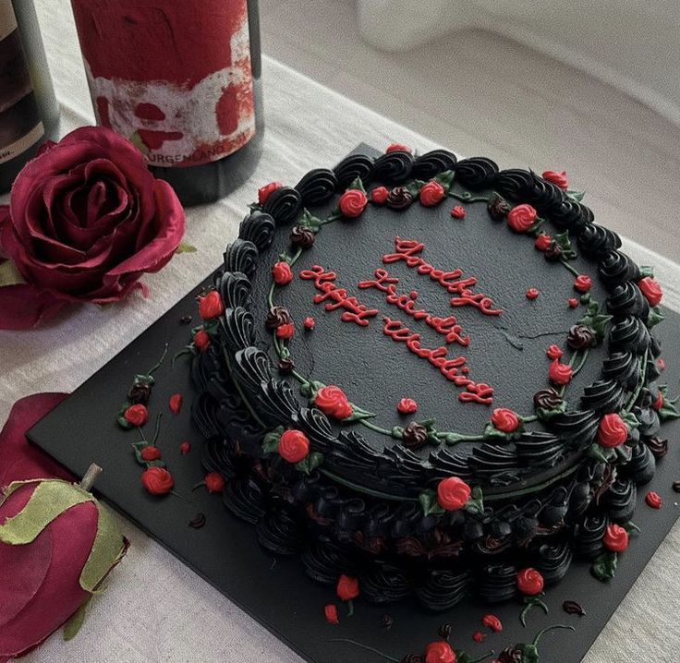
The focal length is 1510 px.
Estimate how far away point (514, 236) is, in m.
0.65
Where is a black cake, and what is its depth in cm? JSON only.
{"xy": [432, 379], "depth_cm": 59.3}
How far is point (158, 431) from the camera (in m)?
0.64
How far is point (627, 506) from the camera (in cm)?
61.7
